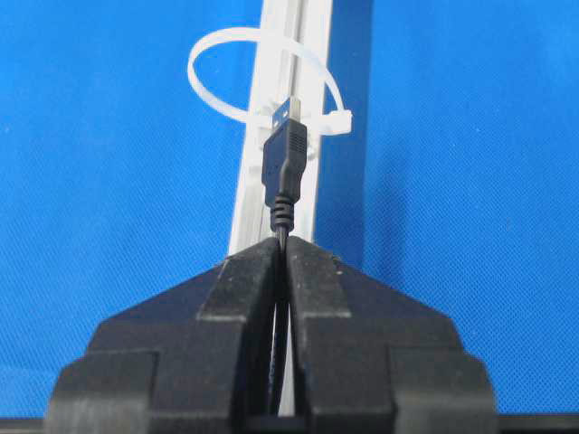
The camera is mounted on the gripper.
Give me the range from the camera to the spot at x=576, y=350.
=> approximately 22.6 cm
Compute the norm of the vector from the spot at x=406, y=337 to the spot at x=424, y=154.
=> approximately 18.0 cm
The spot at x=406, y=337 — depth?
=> approximately 8.9 cm
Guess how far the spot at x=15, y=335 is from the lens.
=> approximately 21.3 cm
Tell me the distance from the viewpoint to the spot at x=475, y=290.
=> approximately 23.3 cm
